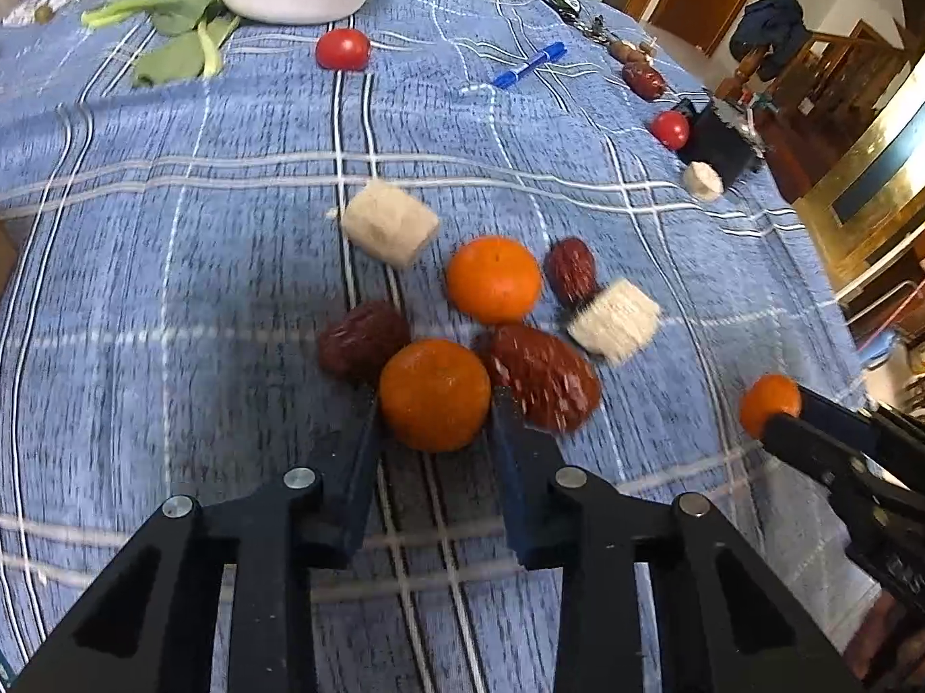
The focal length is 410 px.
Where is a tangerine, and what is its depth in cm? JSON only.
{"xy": [435, 384], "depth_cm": 10.7}
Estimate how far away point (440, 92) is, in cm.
21.4
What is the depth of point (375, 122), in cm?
19.8
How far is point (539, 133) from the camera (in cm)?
22.2
